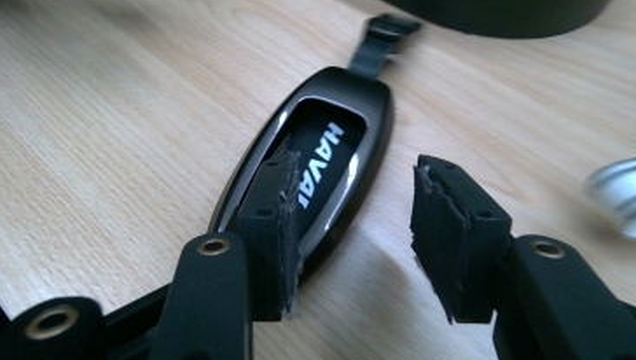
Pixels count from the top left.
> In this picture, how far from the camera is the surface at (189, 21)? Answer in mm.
Around 179 mm.
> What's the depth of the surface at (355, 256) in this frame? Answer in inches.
Around 4.6 in.
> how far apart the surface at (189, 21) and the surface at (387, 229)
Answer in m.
Around 0.135 m.
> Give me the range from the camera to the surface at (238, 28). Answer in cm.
Around 17.6 cm.
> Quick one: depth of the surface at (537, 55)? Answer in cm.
Around 17.3 cm.
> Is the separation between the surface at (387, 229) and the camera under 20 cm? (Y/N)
Y.
